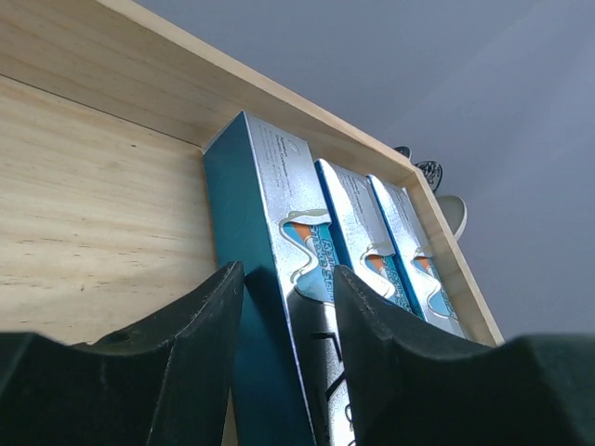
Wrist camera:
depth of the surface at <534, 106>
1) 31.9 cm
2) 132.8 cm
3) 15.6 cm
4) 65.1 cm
4
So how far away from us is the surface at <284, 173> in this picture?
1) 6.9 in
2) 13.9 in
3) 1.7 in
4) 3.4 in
1
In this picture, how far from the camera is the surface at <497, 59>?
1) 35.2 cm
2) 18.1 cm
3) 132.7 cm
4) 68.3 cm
4
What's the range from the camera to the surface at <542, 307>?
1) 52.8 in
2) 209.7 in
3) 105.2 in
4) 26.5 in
4
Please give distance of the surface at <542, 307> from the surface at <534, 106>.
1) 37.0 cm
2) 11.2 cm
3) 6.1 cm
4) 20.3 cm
1
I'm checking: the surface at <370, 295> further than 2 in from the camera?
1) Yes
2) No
1
